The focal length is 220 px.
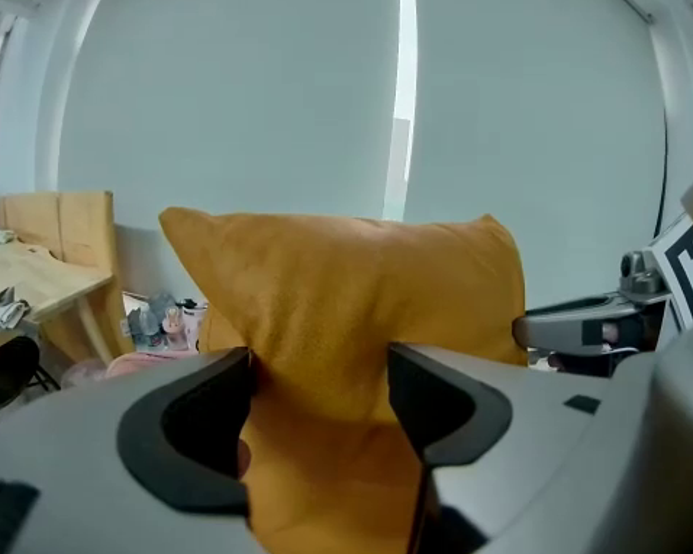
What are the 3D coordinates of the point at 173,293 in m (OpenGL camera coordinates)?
(-0.761, -0.097, -0.801)

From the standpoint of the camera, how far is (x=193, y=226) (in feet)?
0.30

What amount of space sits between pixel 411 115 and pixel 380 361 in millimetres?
678

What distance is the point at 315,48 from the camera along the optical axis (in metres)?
0.46

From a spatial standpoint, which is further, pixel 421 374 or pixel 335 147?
pixel 335 147

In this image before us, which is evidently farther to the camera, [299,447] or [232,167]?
[232,167]

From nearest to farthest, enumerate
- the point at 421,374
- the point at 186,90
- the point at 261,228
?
the point at 421,374 → the point at 261,228 → the point at 186,90

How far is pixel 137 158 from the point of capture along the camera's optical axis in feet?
1.84

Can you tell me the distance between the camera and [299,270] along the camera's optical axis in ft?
0.30

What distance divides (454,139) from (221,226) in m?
0.70

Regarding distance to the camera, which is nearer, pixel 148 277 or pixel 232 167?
pixel 232 167

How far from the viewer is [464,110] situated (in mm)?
513

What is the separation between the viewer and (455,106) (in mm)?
508

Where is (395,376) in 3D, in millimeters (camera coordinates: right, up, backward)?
(20, -40, -87)

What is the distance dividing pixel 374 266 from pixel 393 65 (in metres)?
0.77

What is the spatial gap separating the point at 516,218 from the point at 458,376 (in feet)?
2.71

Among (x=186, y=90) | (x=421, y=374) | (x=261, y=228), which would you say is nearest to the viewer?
(x=421, y=374)

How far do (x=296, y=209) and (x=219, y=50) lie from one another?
2.173ft

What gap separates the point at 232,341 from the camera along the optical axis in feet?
0.30

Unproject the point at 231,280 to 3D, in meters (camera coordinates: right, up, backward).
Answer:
(-0.051, -0.003, -0.090)

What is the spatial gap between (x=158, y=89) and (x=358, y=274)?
1.06 m

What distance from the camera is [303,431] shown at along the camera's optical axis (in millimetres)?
94

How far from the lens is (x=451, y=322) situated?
0.11 m
